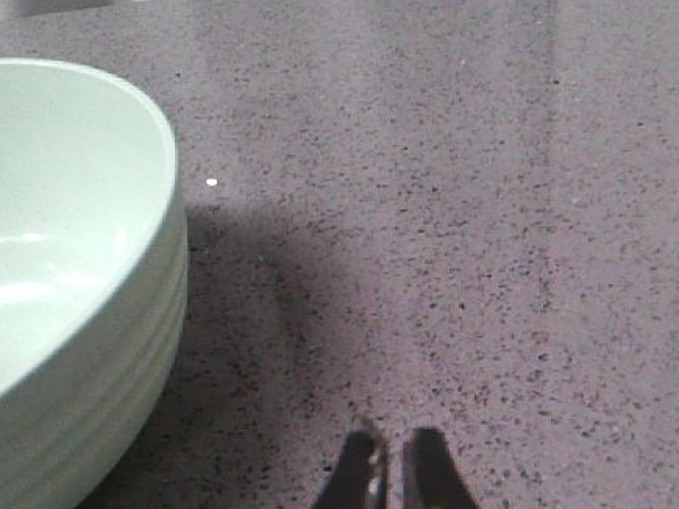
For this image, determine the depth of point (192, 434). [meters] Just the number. 0.266
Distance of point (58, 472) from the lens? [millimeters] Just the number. 189
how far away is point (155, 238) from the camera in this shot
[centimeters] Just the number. 19.3
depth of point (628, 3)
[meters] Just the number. 0.465
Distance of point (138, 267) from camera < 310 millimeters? yes
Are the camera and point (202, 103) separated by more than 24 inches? no
